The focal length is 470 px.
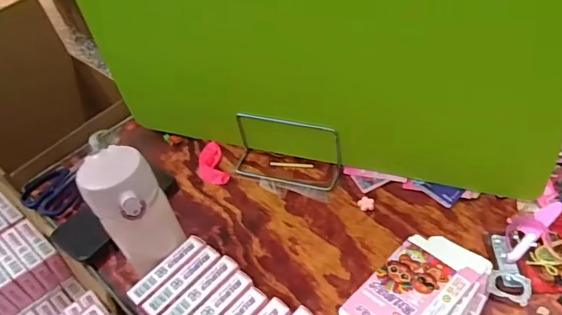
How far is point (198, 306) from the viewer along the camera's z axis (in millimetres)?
484

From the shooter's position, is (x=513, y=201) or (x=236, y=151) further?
(x=236, y=151)

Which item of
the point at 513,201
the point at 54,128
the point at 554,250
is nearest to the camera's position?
the point at 554,250

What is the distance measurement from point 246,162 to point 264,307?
278 millimetres

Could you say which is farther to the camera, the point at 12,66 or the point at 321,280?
the point at 12,66

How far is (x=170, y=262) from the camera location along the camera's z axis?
1.721ft

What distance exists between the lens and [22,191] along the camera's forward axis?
71.9 cm

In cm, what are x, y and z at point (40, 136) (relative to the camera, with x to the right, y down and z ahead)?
(-60.2, -5.3, 121.4)

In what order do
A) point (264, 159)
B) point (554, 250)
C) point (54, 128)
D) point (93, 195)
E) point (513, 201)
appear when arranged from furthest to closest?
point (54, 128), point (264, 159), point (513, 201), point (554, 250), point (93, 195)

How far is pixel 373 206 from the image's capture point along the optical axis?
611 mm

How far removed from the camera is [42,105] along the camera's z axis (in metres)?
1.210

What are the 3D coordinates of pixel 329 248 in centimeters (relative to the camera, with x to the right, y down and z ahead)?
(6.1, 11.4, 58.1)

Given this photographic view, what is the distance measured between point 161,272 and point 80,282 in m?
0.311

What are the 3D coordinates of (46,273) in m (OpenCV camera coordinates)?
(-0.355, 0.177, 0.732)

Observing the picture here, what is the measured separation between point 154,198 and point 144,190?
1.9cm

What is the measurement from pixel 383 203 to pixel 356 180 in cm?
5.7

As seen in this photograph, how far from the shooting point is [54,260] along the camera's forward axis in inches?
28.94

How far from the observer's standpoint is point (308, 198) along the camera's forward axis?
64.4 centimetres

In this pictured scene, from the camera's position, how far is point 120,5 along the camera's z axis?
681mm

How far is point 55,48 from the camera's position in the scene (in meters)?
1.215

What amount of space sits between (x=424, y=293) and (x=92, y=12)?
55.6cm

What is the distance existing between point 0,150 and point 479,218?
103.9cm
